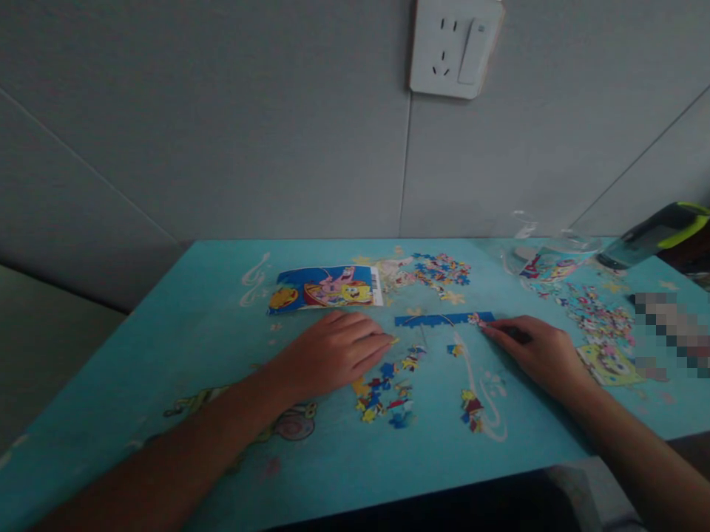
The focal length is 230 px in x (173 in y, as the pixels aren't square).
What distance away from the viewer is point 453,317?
0.320m

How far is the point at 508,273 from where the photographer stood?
1.228 ft

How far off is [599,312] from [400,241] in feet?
1.300

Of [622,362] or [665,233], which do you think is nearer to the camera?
[622,362]

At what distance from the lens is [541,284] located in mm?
348

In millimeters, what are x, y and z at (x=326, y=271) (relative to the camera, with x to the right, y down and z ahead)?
(-44, 13, 409)

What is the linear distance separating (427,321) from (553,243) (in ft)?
0.833

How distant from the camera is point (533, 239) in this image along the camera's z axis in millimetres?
382

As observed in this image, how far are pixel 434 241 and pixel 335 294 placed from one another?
252 mm

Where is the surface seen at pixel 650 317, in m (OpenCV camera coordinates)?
(0.520, 0.126, 0.285)

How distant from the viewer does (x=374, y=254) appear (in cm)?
44.9

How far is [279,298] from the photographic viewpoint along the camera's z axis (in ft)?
1.228

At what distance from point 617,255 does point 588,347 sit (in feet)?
1.079

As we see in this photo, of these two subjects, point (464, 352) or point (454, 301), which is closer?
point (464, 352)

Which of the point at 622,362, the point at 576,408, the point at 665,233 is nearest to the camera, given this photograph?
the point at 576,408

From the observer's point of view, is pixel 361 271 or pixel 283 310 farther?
pixel 361 271

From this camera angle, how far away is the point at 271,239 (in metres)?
0.515

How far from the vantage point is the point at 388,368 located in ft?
0.922

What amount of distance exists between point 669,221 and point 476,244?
315 millimetres

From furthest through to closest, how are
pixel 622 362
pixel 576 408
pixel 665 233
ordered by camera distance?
pixel 665 233 → pixel 622 362 → pixel 576 408

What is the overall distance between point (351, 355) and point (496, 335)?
0.636 feet

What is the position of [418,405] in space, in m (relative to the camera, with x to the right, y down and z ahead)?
(0.069, 0.205, 0.244)

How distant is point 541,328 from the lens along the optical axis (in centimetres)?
23.0
